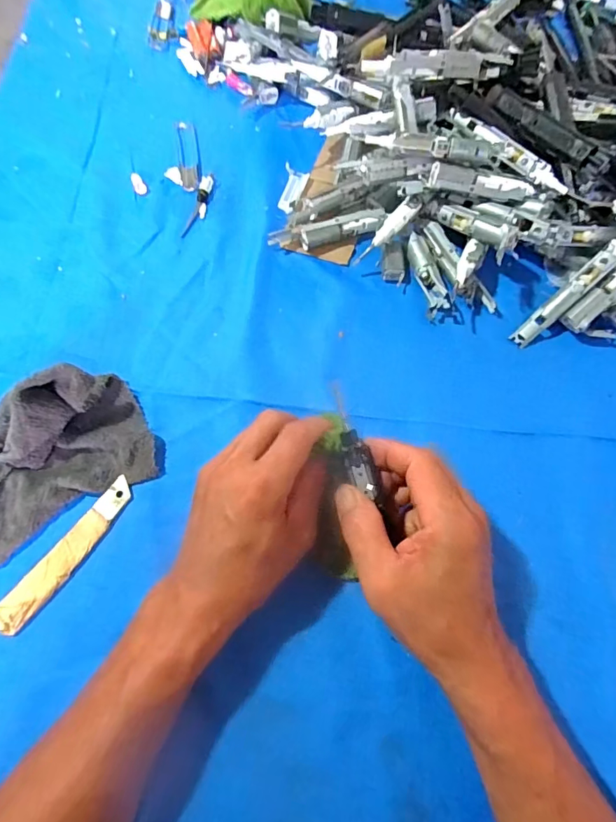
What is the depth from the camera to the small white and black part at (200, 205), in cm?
43.8
